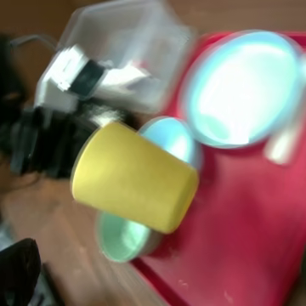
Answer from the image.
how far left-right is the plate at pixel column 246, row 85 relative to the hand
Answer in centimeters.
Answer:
11 to the right
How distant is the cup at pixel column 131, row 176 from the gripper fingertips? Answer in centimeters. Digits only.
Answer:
12
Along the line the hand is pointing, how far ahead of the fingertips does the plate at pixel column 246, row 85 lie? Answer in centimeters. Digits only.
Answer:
34
